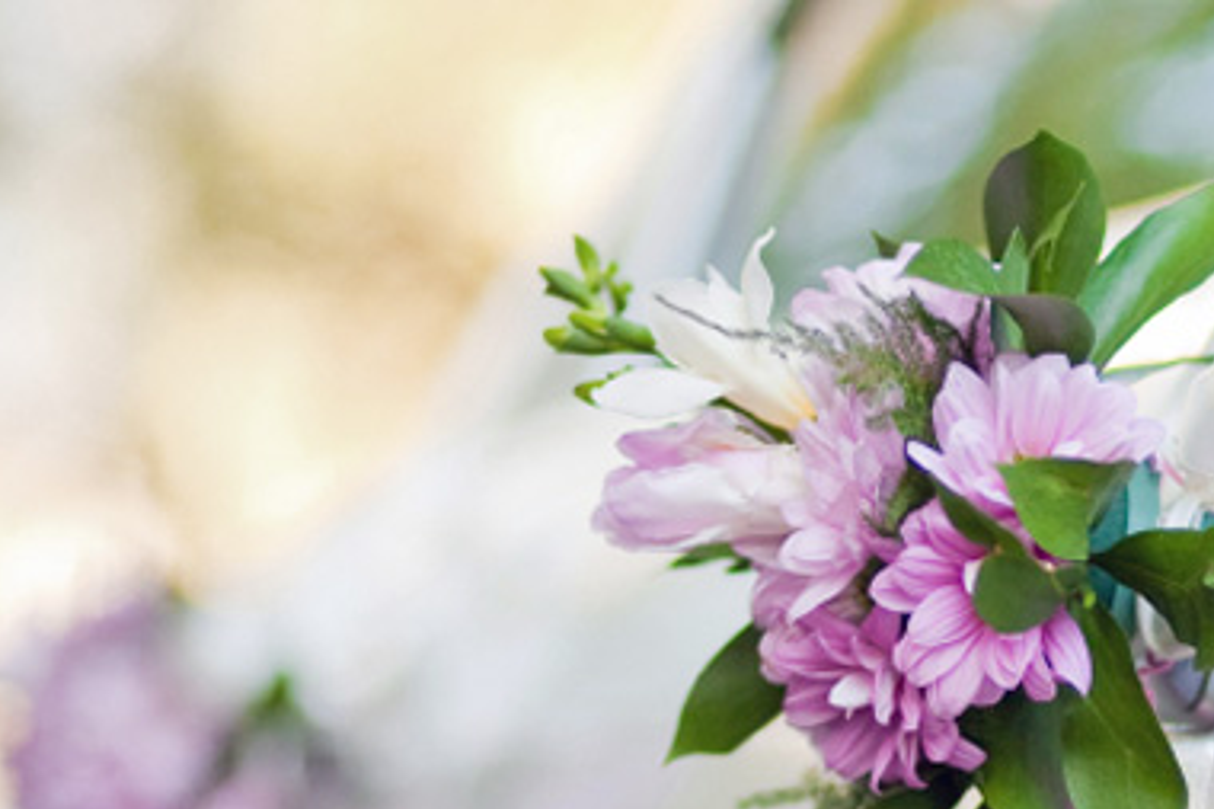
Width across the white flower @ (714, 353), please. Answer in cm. around 3.9 cm
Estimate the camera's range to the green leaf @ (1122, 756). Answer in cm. around 62.0 cm
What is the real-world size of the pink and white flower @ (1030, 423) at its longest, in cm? around 5.1 cm
